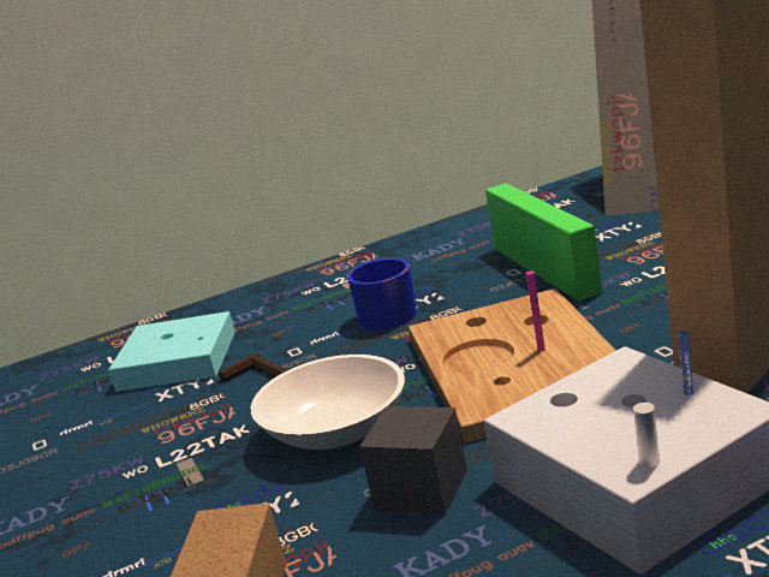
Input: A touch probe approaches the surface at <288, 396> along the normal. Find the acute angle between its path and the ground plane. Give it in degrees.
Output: 37
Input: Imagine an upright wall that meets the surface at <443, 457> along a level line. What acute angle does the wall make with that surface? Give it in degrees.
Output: 0
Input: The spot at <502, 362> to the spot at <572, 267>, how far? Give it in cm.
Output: 9
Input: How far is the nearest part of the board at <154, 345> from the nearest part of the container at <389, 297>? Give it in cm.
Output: 8
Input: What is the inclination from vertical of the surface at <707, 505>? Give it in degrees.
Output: 0
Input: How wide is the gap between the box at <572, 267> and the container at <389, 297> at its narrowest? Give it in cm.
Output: 8
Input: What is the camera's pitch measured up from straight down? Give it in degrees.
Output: 68
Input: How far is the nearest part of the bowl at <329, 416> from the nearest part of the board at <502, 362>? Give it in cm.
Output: 2
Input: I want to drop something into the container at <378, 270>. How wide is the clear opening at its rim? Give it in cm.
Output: 4
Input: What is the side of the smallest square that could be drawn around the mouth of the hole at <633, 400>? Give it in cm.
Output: 1
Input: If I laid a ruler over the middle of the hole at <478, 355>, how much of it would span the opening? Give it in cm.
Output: 4
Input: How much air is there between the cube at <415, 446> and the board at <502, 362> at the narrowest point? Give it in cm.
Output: 2
